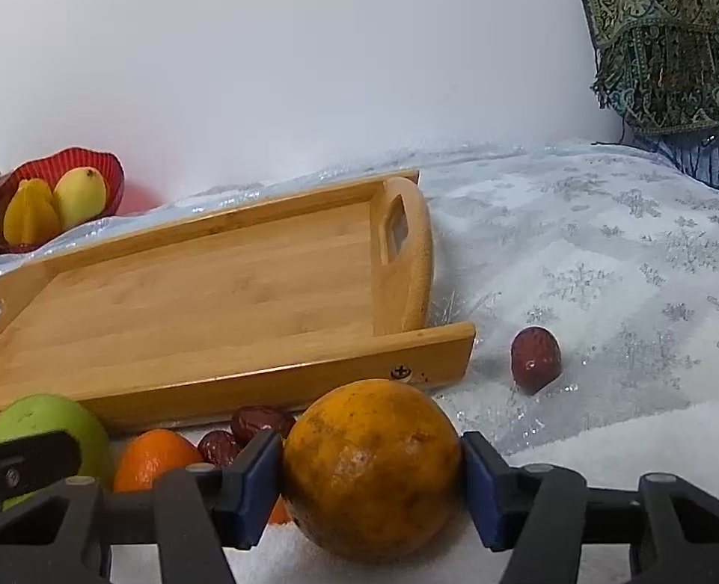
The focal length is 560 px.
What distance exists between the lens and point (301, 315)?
0.967 ft

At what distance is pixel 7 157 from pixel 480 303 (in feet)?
2.924

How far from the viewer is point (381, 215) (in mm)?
381

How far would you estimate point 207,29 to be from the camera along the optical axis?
732mm

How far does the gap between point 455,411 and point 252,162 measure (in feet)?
2.204

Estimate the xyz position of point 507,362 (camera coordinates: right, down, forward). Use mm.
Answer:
(65, 31, 238)

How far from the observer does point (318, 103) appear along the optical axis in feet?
2.540

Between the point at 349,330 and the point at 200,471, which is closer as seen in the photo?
the point at 200,471

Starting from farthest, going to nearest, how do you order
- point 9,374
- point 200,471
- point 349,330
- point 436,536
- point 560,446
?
point 9,374
point 349,330
point 560,446
point 436,536
point 200,471

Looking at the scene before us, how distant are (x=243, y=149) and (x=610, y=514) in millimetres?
794

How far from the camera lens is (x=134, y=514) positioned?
0.086 metres

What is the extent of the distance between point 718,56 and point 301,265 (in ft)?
2.059

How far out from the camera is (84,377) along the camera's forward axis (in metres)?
0.283

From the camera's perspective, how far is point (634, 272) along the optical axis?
283 mm

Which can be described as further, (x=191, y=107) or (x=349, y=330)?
(x=191, y=107)

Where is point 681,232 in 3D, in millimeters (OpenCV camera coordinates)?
(212, -41, 323)

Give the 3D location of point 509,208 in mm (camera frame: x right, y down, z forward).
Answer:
(112, -63, 405)

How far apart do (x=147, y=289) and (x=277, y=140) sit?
475mm

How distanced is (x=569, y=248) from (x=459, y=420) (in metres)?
0.160

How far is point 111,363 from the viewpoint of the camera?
293mm

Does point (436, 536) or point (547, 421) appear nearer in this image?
point (436, 536)

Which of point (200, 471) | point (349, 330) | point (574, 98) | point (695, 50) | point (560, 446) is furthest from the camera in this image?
point (574, 98)

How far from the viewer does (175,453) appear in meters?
0.190
